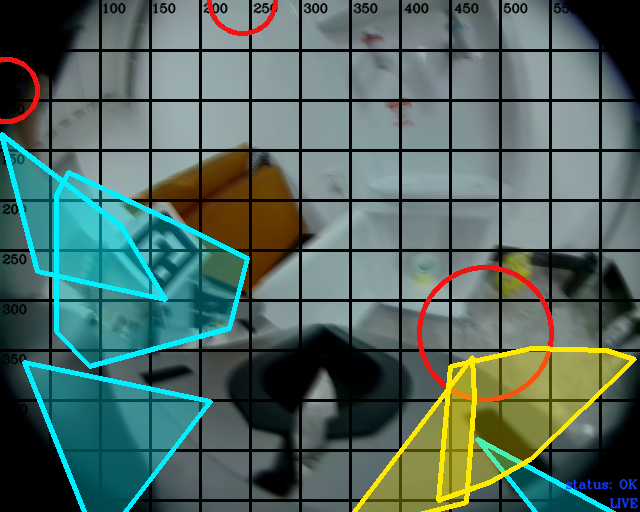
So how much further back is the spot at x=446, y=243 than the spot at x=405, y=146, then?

215 millimeters

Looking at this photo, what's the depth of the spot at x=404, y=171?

229 millimeters

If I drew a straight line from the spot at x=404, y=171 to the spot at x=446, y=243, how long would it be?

341 millimeters

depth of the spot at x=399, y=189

214 millimeters

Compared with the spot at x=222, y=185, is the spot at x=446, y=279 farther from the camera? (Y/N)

N

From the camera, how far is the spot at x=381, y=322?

488 millimeters

